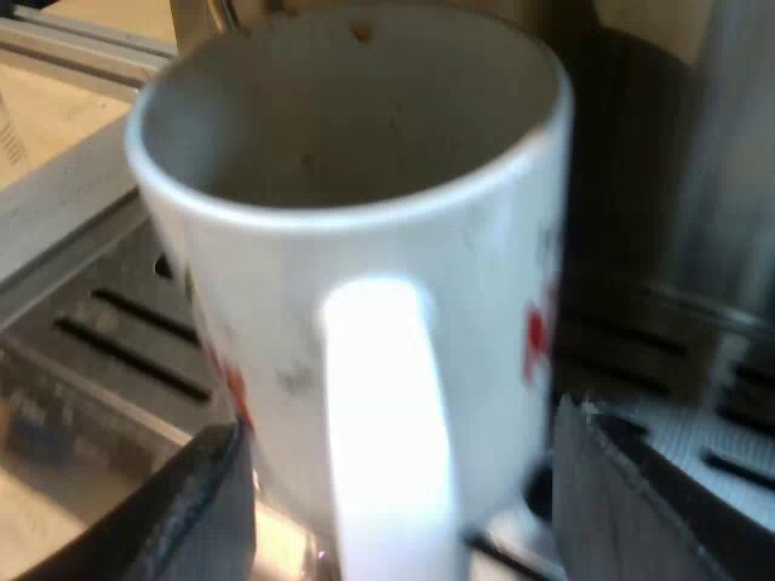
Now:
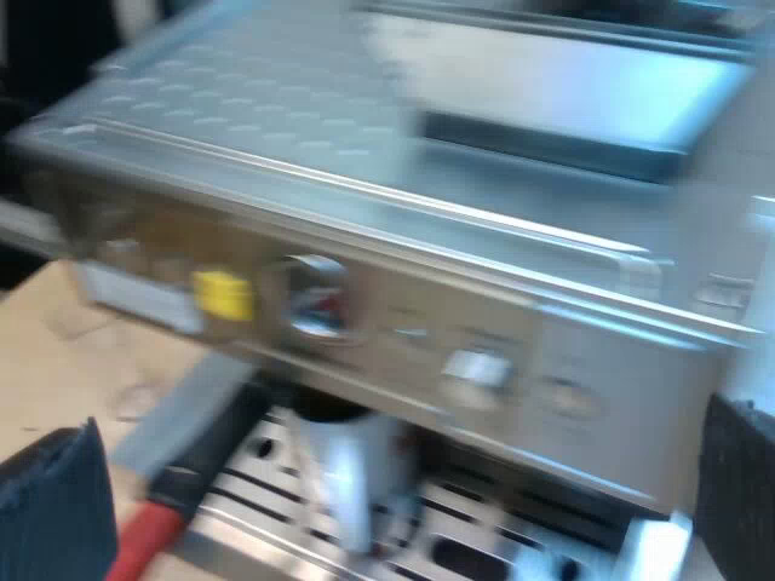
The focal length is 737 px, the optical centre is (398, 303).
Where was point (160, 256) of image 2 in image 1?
out of view
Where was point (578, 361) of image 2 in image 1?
out of view
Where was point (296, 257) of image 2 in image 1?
out of view
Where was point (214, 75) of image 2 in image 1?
out of view
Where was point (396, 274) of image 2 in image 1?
out of view
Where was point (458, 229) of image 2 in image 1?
out of view
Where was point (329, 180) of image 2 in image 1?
out of view
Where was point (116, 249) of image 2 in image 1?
out of view
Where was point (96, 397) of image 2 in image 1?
out of view
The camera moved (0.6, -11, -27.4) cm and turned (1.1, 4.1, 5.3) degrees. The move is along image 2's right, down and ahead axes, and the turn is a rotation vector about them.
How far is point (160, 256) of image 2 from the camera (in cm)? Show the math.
Same point in image 1: out of view, so can't triangulate
Depth by eye: about 31.9 cm
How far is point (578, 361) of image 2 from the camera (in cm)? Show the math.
Same point in image 1: out of view, so can't triangulate
Depth by eye: about 24.6 cm
